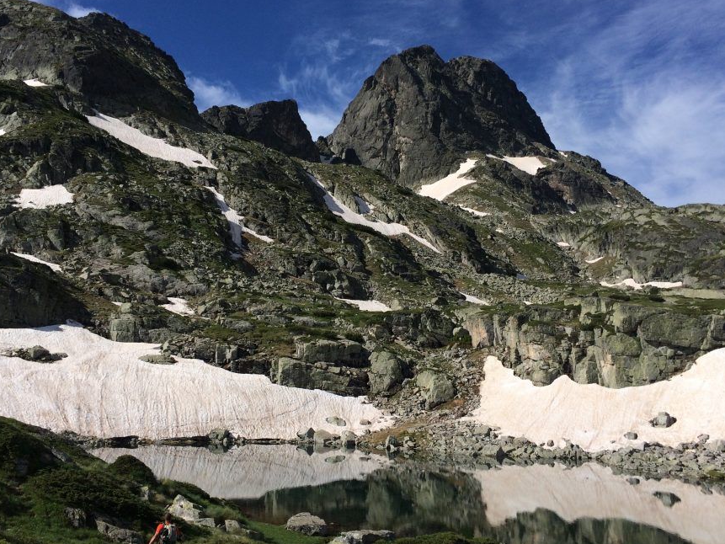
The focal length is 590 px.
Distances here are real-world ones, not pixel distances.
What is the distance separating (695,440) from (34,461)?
2252 inches

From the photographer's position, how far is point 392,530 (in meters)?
33.3

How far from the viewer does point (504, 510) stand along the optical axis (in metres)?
39.3

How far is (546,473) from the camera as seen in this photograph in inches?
2099

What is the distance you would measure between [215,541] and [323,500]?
1852cm

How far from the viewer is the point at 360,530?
2973 centimetres

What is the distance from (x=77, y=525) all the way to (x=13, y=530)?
2.87 m

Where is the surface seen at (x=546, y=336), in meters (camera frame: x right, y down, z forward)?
(23.24, 8.20, 75.78)

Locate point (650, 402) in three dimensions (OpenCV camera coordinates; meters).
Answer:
(30.55, 13.84, 63.85)

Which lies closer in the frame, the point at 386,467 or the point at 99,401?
the point at 386,467

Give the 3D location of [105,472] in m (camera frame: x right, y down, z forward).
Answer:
(-12.41, 9.67, 28.33)

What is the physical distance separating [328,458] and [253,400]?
16.1 m

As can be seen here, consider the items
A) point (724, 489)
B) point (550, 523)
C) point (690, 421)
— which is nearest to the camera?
point (550, 523)

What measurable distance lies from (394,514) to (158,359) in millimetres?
45504

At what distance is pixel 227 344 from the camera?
259 ft

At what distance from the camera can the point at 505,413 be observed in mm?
69178

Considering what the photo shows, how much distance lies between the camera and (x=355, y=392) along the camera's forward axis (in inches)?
3019

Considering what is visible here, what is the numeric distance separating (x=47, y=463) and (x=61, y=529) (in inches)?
188

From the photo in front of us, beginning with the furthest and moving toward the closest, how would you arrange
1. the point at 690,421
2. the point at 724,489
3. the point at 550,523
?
1. the point at 690,421
2. the point at 724,489
3. the point at 550,523

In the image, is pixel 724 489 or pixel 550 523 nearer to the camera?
pixel 550 523

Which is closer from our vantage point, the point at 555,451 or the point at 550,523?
the point at 550,523

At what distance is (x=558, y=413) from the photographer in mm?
66693

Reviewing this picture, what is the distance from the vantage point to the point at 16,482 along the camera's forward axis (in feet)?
69.3
